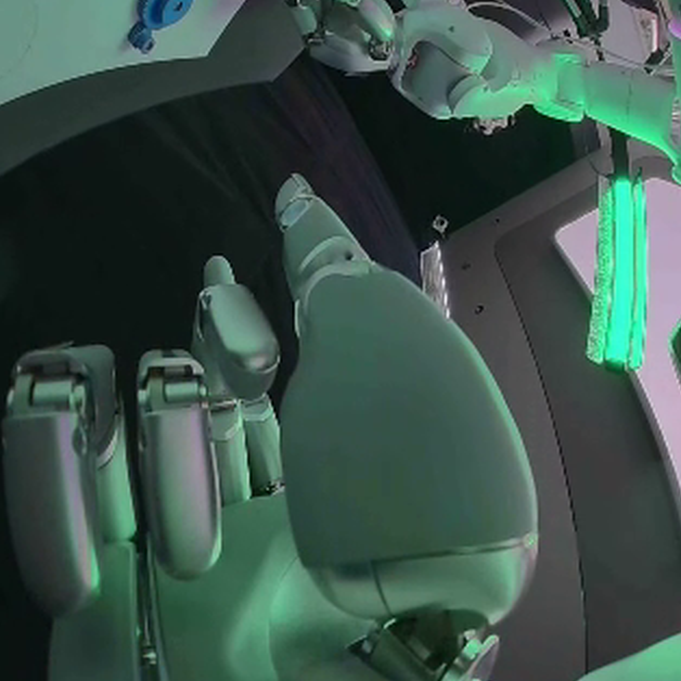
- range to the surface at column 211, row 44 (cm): 29
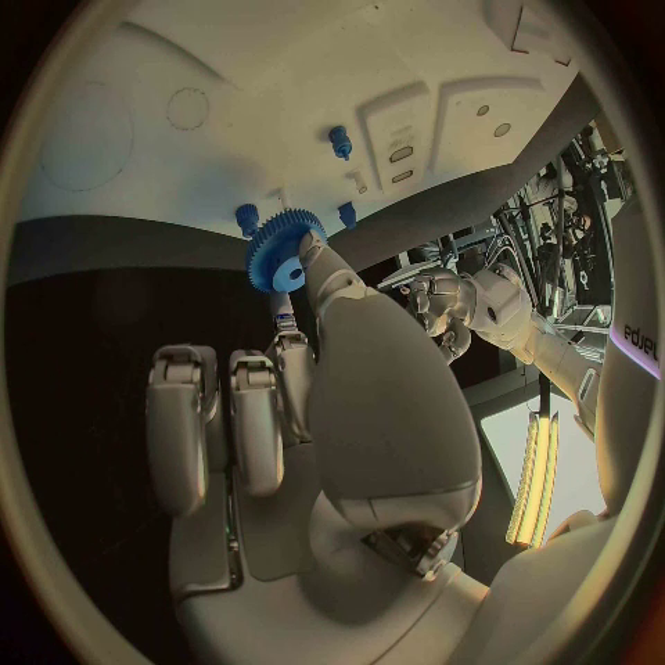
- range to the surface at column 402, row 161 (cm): 15
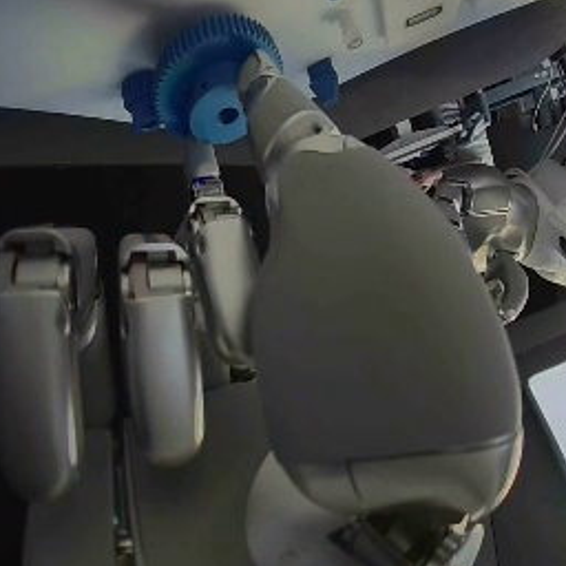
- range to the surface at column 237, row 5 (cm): 10
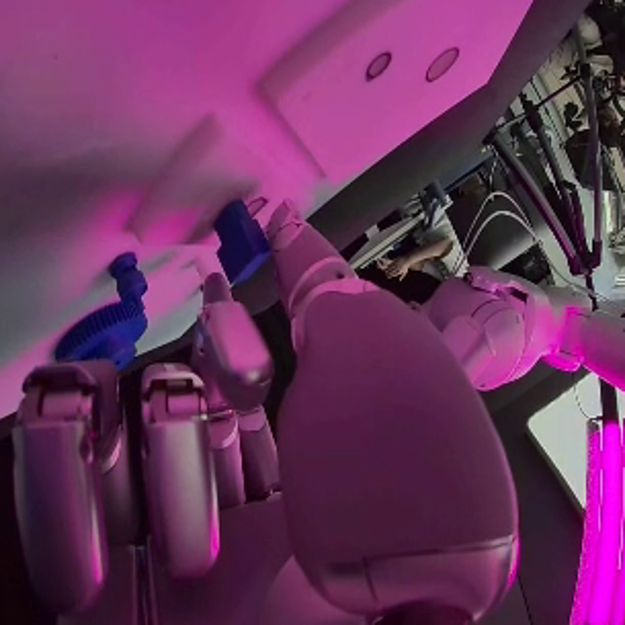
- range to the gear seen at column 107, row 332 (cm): 12
